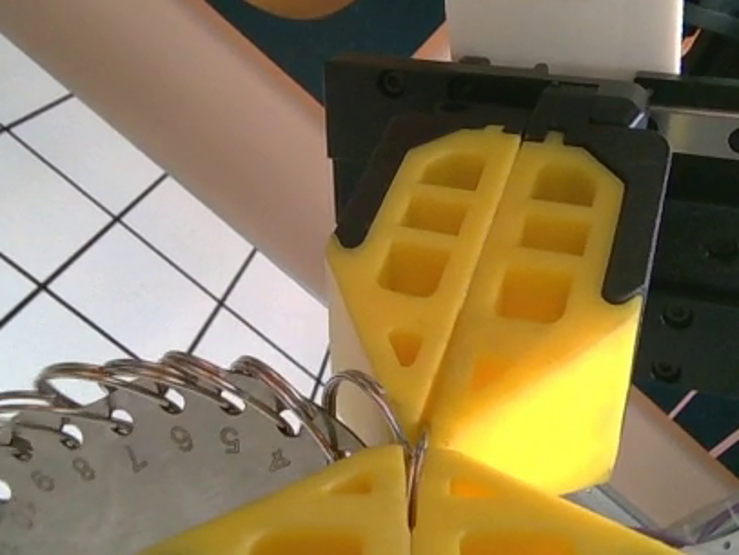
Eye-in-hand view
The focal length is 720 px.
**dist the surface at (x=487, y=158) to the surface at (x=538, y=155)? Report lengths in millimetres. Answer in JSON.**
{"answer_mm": 9}

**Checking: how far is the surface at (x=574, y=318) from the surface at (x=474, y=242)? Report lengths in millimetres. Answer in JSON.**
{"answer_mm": 21}

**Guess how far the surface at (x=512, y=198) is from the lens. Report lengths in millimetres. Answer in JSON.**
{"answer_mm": 119}

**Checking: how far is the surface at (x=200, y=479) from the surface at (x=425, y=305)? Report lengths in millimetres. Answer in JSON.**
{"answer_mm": 46}

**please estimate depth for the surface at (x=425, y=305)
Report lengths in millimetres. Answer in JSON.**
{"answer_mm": 107}

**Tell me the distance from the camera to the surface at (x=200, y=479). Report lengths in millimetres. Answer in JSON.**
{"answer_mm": 117}

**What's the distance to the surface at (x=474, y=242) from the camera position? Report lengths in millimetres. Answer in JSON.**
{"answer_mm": 114}

